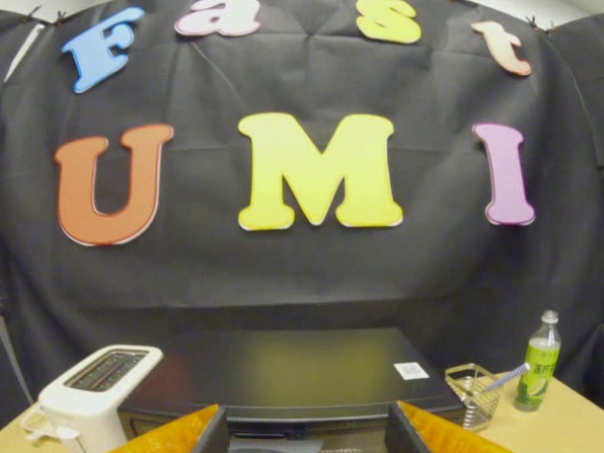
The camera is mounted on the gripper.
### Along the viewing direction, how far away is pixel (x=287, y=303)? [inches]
25in

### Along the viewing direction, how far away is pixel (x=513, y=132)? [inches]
28in

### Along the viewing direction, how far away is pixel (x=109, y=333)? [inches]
24in

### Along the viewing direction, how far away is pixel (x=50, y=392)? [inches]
10in

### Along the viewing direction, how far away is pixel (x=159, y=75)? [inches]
28in

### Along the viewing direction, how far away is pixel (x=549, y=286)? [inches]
27in

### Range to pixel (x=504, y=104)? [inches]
29in

